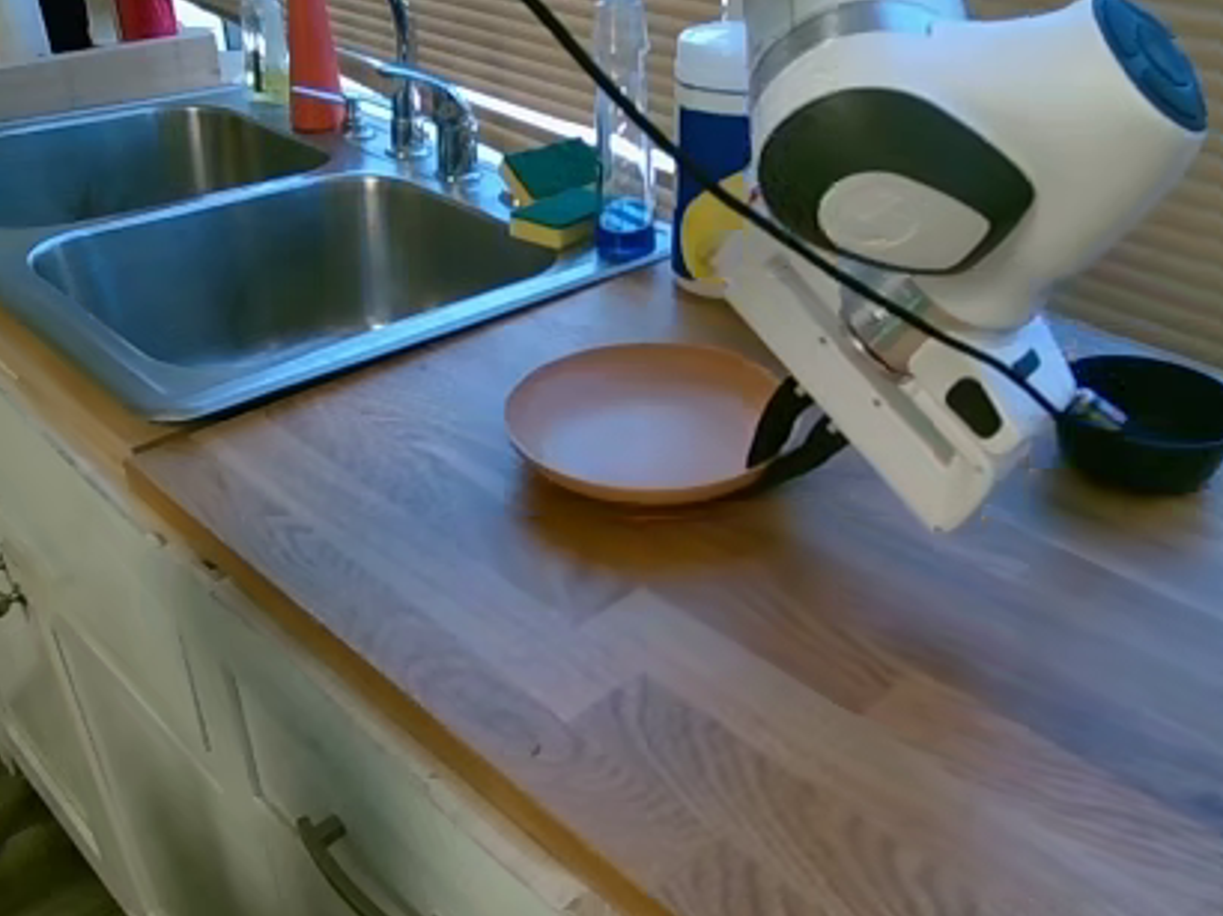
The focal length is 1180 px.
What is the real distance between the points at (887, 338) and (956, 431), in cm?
5.8
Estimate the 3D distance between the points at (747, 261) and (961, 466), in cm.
15.7
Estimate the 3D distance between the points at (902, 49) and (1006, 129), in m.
0.051
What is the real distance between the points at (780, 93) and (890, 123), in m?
0.048
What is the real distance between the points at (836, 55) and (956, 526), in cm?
26.2
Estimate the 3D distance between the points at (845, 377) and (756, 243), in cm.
8.5
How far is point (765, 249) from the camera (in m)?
0.621
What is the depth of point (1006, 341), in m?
0.555
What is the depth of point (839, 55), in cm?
44.5
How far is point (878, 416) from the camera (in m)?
0.616
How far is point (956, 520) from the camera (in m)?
0.606
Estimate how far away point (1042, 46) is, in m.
0.446
